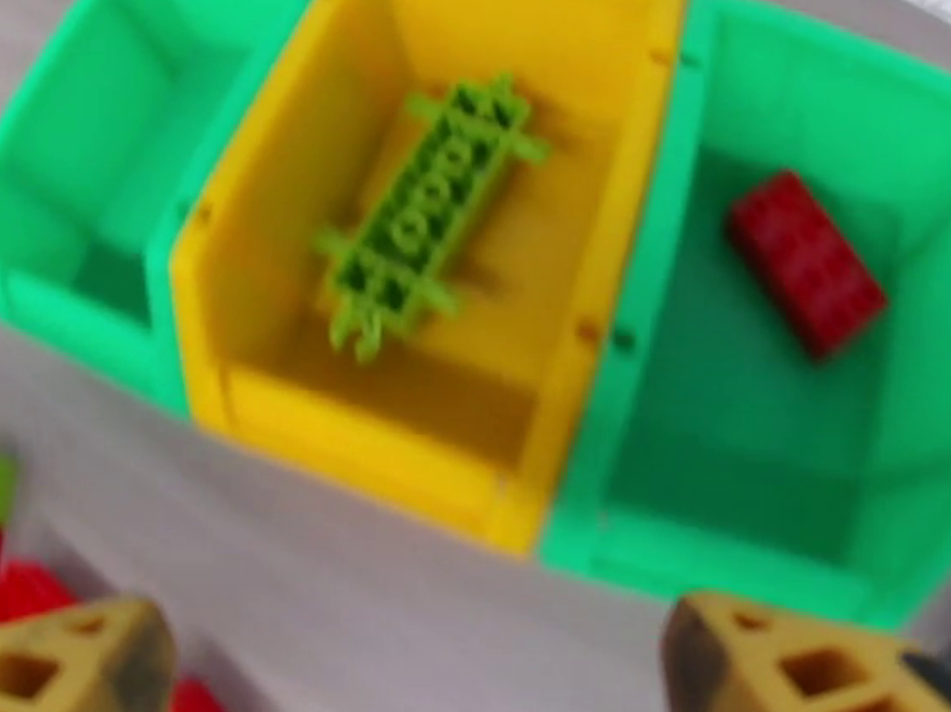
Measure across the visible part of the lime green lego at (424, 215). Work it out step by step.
Actual span ≈ 11.9 cm
Opposite edges: (338, 348), (512, 83)
Span in the image = √((512 − 338)² + (348 − 83)²) = 317 px
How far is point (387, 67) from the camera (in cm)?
27.2
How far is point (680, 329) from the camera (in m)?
0.24
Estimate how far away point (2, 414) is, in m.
0.29
